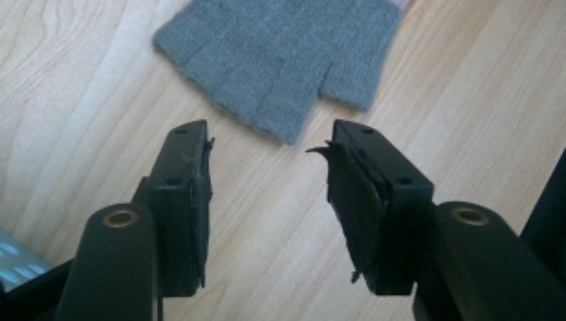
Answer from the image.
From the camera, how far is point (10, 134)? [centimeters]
Around 18 centimeters.
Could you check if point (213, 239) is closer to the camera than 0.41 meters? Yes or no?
Yes.
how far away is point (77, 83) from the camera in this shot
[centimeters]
Around 19 centimeters.
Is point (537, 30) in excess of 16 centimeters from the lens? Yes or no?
Yes.
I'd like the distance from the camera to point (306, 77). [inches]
Around 9 inches.
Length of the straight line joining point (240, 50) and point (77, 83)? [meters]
Around 0.09 meters.
